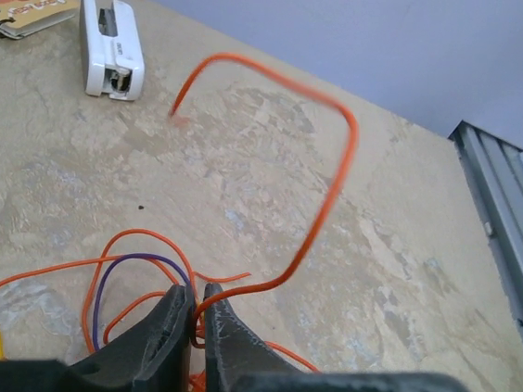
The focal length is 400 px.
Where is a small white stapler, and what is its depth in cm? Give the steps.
Location: (112, 59)
Opposite edges: (82, 51), (140, 48)
Span in pixels = √((140 − 82)² + (51 − 48)²) = 58 px
Physical span ≈ 3.9 cm
Distance = focal length × physical span ÷ span in pixels = 400 × 3.9 ÷ 58 = 26.9 cm
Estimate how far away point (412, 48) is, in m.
0.41
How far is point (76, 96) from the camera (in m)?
0.27
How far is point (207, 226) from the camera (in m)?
0.23
